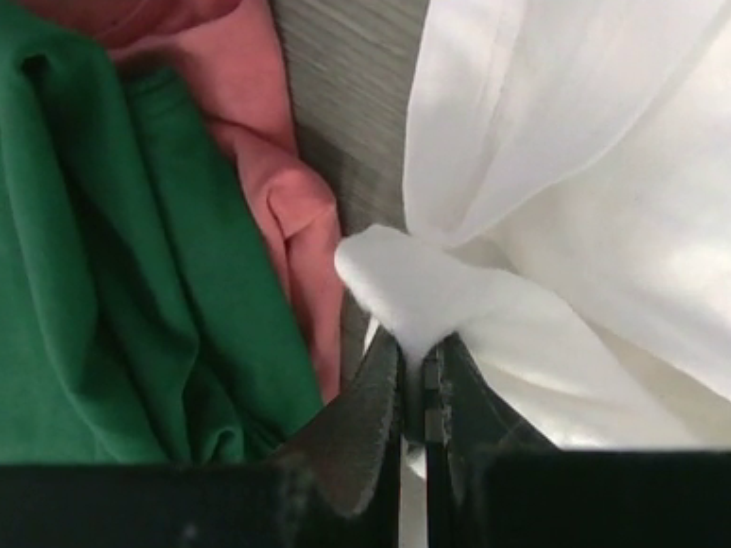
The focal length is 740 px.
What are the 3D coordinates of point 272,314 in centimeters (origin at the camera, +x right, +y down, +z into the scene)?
(-2.7, 1.2, 22.4)

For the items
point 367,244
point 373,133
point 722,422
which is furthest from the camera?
point 373,133

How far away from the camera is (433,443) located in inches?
3.53

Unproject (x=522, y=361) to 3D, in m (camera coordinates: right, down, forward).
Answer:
(0.035, 0.020, 0.165)

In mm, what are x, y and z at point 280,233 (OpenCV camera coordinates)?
(-24, -12, 216)

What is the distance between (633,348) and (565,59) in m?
0.074

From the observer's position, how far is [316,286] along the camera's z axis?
0.751ft

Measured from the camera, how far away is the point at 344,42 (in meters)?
0.189

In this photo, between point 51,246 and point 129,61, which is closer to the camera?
point 51,246

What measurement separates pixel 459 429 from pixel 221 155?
0.140 meters

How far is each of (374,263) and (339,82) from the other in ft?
0.225

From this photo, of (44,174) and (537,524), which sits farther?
(44,174)

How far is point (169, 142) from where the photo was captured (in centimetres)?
19.4

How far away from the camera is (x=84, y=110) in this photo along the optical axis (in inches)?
6.97

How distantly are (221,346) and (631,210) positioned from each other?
0.125m

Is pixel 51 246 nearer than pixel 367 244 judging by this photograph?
No

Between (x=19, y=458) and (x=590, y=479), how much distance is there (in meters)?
0.251

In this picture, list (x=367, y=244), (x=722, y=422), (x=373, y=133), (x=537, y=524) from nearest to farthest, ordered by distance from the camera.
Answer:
1. (x=537, y=524)
2. (x=367, y=244)
3. (x=722, y=422)
4. (x=373, y=133)

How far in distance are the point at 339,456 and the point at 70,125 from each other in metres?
0.127

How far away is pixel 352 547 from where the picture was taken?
49mm

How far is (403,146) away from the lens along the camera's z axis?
0.649 ft

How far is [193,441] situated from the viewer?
0.726ft

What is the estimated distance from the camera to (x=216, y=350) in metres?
0.227
